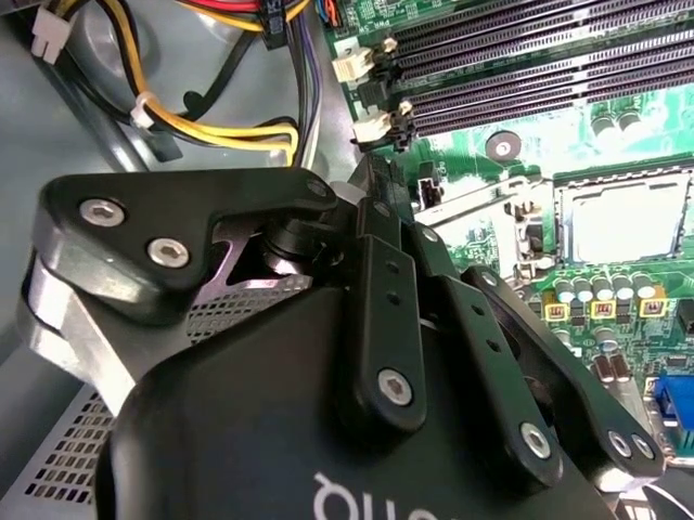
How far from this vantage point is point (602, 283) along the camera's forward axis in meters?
0.179

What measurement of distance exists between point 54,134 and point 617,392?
0.921 ft

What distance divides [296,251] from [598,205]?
0.111 m

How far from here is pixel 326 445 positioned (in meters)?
0.062

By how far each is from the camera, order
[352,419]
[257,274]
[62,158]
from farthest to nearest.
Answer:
[62,158], [257,274], [352,419]

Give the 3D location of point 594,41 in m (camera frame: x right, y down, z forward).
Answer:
(0.072, -0.063, 0.122)

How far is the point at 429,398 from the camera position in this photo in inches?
3.13

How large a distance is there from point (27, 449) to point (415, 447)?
13.5 cm

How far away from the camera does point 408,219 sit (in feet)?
0.452

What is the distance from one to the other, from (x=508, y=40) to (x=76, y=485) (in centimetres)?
17.7

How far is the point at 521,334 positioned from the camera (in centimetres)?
11.3

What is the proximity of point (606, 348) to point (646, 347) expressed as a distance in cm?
2.4

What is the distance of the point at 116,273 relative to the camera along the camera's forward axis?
68mm

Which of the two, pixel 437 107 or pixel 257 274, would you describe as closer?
pixel 257 274

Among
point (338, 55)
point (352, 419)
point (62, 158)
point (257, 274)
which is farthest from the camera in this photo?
point (62, 158)

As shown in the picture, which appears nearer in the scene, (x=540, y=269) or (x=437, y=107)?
(x=437, y=107)

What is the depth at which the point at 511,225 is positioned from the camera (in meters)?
0.171

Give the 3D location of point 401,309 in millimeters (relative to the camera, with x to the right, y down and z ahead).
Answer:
(11, 10, 86)

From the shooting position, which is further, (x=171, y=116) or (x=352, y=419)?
(x=171, y=116)

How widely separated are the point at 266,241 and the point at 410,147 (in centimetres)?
7.3

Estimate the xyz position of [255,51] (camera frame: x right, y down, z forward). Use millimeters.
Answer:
(-33, -76, 157)

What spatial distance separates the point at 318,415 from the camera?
0.065 m

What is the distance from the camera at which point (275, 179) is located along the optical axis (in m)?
0.111
